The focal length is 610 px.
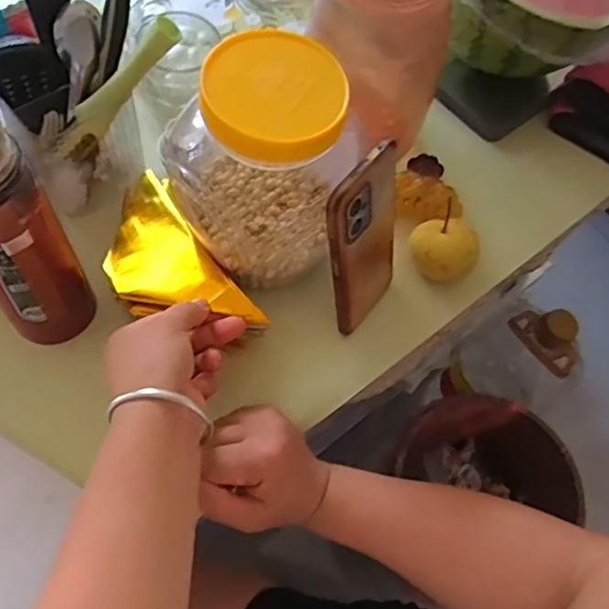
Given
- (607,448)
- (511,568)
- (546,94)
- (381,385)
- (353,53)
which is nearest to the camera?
(511,568)

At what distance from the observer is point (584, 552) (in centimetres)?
38.6

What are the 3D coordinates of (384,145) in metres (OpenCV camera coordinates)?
(0.055, -0.109, 0.417)

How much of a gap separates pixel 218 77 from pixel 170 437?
228 mm

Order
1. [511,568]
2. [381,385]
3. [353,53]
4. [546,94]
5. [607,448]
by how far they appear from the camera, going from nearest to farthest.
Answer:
[511,568] < [353,53] < [381,385] < [546,94] < [607,448]

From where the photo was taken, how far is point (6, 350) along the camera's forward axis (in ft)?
1.625

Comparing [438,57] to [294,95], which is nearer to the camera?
[294,95]

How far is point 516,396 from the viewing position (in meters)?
1.034

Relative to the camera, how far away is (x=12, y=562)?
0.405 m

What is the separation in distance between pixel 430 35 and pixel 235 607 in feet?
1.632

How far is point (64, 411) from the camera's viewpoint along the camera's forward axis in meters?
0.485

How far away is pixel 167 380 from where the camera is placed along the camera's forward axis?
1.217 feet

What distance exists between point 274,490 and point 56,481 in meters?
0.162

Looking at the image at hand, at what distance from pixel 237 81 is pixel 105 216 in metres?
0.228

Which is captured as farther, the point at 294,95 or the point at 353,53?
the point at 353,53

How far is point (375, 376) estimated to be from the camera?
0.544 m

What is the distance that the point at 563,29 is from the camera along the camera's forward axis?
541mm

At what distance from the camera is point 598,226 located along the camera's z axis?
1230mm

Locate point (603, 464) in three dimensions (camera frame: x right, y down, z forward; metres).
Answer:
(0.615, 0.330, 1.249)

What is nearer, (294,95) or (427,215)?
(294,95)

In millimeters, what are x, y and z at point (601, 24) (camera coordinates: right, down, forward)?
(265, -250, 546)

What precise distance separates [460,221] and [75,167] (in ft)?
1.104

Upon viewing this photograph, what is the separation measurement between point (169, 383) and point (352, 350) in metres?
0.211
